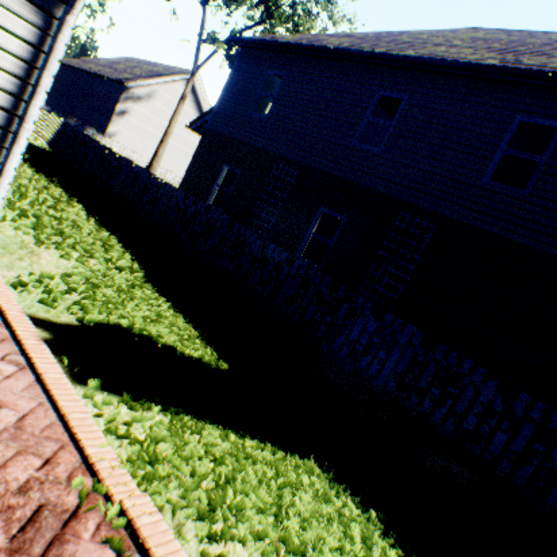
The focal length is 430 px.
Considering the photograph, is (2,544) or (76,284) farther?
(76,284)

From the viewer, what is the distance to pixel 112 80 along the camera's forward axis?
132 feet

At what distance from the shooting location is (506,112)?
30.4 feet

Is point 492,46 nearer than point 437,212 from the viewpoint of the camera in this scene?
No

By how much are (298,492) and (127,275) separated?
14.0ft

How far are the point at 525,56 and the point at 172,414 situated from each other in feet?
38.4

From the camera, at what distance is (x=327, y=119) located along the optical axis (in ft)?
42.1

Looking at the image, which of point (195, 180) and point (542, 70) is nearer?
point (542, 70)

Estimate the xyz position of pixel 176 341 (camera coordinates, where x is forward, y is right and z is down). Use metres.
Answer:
(5.02, -1.13, 0.72)

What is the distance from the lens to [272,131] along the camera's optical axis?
47.1 feet

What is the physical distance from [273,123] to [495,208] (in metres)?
8.07

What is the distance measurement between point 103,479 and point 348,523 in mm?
1838

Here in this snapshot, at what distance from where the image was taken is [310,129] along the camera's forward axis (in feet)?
43.4

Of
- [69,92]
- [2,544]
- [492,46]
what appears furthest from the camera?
[69,92]

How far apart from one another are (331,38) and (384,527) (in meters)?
15.4

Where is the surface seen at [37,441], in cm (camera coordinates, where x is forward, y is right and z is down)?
(286, -151, 103)

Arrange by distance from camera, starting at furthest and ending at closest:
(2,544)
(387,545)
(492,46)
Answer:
(492,46) > (387,545) > (2,544)

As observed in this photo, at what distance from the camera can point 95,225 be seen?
795 cm

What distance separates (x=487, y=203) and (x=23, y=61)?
8.43 meters

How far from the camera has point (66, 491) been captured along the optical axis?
8.50ft

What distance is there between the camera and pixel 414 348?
251 inches

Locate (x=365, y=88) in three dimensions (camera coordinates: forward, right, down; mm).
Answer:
(12125, 2501, -5340)

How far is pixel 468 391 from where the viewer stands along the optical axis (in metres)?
5.73
